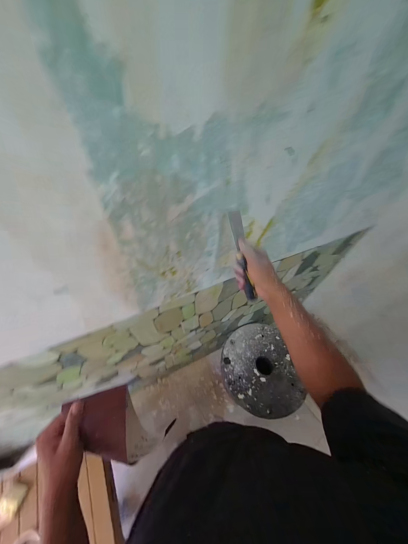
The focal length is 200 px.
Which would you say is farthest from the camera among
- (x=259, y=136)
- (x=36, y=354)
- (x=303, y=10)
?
(x=36, y=354)

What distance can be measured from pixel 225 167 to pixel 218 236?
0.172 meters

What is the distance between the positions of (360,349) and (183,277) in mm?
1421

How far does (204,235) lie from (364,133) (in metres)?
0.425

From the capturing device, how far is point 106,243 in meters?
0.375

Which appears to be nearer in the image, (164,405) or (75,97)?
(75,97)

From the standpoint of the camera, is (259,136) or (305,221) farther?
(305,221)

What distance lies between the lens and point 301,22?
257 millimetres

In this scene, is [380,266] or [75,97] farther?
[380,266]

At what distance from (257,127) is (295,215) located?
0.335m

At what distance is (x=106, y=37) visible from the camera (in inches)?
7.80

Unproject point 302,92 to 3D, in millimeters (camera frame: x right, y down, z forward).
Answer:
(159, -291, 327)

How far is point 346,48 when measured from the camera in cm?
30.4

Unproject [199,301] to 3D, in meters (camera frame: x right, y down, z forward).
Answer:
(-0.017, 0.112, 0.765)

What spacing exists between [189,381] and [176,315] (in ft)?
2.670

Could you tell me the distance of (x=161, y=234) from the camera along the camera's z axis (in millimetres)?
430

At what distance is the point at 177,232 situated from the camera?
447 millimetres

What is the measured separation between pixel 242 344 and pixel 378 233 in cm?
93.3

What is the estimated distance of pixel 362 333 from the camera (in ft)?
4.296

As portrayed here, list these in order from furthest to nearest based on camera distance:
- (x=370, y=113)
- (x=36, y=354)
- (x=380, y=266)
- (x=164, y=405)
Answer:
1. (x=164, y=405)
2. (x=380, y=266)
3. (x=36, y=354)
4. (x=370, y=113)

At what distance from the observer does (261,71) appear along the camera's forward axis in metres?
0.278

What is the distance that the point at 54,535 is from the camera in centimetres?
27.0

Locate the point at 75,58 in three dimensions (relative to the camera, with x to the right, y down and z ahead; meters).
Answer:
(-0.128, -0.213, 0.200)
